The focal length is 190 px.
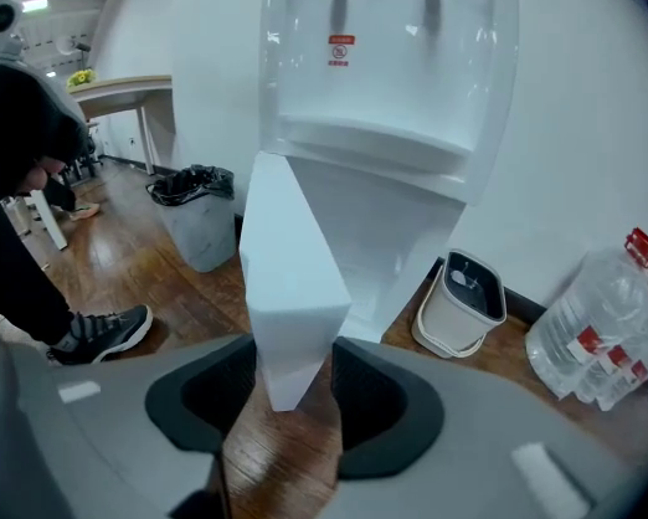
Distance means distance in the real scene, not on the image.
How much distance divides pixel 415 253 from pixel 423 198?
0.300 feet

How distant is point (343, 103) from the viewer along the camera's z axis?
0.19 meters

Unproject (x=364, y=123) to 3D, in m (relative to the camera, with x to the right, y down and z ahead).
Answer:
(0.042, -0.130, 0.156)

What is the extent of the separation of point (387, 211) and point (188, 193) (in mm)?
427

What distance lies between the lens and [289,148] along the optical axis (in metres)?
0.23

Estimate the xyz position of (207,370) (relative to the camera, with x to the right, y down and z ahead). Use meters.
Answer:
(-0.041, 0.042, 0.055)

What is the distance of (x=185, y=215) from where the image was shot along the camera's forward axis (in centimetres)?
37.6

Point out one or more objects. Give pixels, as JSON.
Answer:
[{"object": "door", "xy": [289, 267]}, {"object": "dispenser", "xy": [389, 71]}]

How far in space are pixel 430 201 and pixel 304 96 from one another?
0.724ft

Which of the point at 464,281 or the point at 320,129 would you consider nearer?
the point at 320,129

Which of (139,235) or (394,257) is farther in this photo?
(139,235)

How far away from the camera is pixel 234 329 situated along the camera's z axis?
1.353 feet

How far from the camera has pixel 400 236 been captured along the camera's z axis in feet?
0.96

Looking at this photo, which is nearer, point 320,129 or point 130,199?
point 320,129

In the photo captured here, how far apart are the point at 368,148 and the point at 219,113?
54.2 centimetres

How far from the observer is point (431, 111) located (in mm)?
163

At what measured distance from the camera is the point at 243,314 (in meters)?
0.45

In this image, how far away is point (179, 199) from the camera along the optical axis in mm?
341
